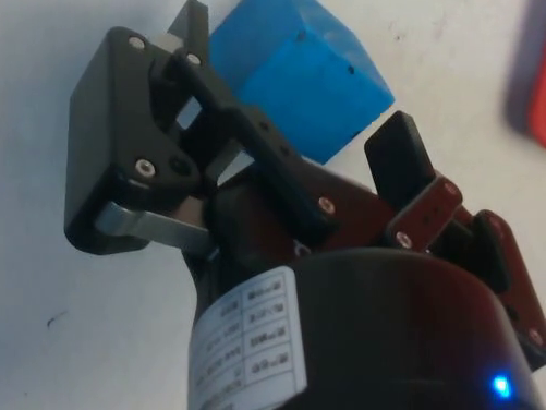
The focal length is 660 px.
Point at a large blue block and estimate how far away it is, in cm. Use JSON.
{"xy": [282, 52], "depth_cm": 22.3}
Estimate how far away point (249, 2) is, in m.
0.258
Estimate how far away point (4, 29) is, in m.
0.263
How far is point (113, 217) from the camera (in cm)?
14.6
